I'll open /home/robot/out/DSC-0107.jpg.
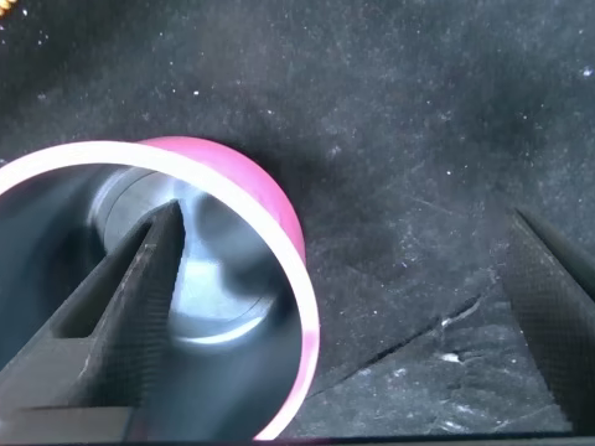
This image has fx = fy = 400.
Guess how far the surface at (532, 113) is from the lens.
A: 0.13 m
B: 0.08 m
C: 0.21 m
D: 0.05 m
A
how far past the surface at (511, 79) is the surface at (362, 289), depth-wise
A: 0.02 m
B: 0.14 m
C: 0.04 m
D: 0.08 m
A
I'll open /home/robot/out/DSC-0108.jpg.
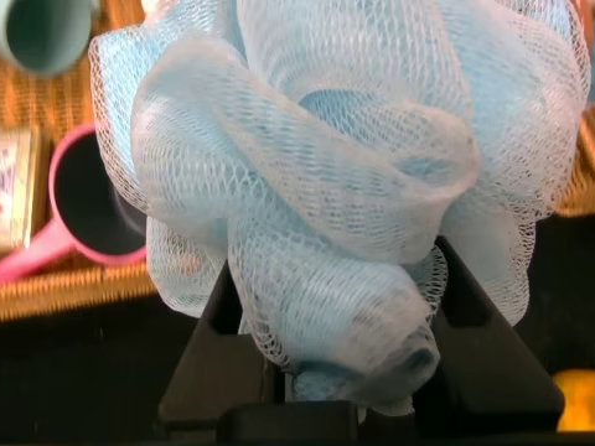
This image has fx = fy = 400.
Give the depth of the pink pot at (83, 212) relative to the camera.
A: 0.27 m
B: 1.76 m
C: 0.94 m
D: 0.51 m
A
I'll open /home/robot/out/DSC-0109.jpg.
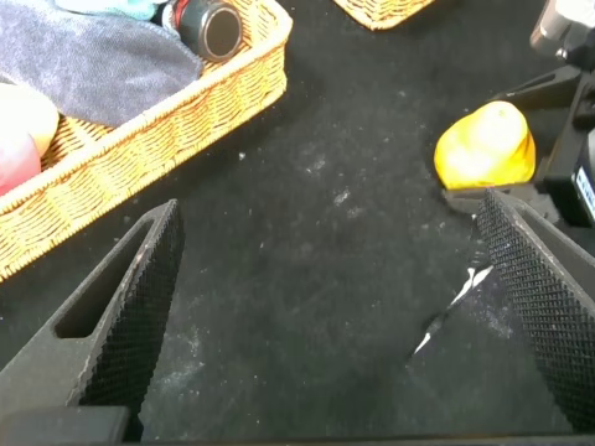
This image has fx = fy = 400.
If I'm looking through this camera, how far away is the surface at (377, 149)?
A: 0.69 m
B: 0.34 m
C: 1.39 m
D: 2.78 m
B
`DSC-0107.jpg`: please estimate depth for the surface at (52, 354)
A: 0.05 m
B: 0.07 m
B
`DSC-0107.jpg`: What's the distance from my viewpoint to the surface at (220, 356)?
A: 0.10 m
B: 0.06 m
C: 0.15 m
C
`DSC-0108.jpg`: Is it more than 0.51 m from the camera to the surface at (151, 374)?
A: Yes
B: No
B
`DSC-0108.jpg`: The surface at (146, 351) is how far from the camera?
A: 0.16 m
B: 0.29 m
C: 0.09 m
B
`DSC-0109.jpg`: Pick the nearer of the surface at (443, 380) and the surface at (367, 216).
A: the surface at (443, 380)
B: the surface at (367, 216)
A
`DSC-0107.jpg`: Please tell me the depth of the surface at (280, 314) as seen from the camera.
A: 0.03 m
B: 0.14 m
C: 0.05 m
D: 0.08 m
B
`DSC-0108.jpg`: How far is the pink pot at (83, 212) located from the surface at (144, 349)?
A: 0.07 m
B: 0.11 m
B
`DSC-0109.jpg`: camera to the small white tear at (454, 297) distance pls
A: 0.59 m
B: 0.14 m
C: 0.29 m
C
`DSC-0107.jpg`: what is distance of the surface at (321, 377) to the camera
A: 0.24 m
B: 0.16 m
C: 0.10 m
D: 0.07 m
B
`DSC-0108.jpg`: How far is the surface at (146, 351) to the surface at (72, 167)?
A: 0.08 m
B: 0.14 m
B
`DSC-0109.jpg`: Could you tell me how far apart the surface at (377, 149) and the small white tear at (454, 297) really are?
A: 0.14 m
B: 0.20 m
A
